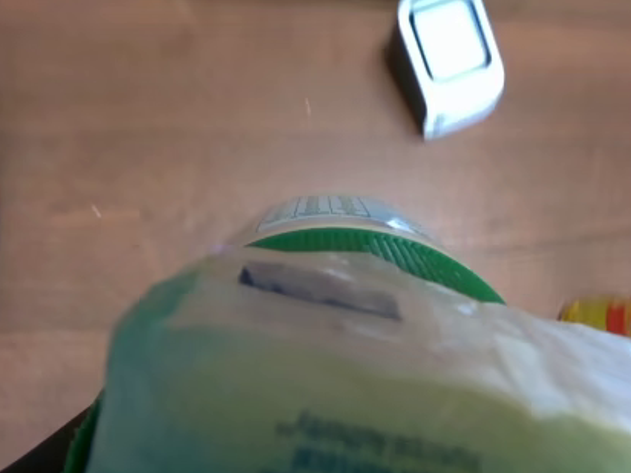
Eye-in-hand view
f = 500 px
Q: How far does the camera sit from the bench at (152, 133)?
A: 51.9 cm
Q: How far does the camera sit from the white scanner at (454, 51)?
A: 47.2 cm
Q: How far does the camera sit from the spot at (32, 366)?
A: 46.3 cm
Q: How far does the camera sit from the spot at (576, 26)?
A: 57.2 cm
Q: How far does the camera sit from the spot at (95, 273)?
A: 48.4 cm
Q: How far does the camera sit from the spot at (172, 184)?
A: 50.8 cm
